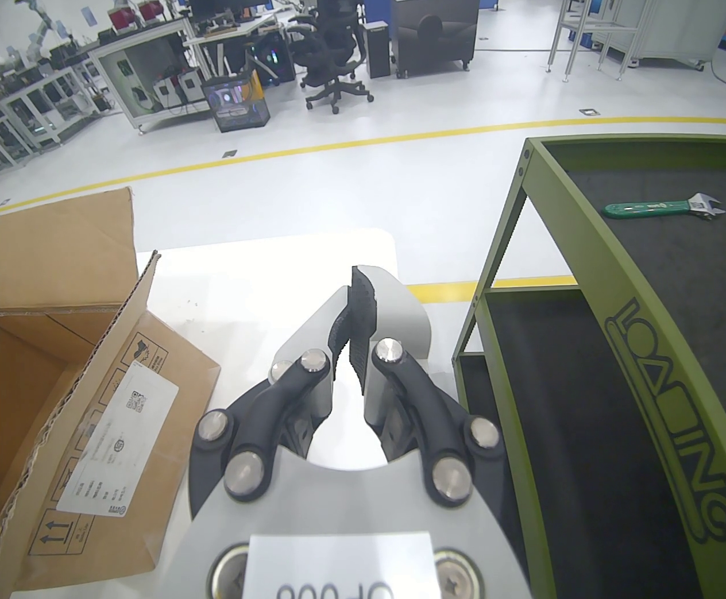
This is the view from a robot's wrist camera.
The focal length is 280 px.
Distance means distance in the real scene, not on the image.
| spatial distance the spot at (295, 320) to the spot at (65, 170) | 3.7 meters. |
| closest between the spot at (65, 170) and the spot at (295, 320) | The spot at (295, 320). |
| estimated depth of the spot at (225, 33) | 2.0 meters. |
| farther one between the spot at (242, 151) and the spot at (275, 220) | The spot at (242, 151). |
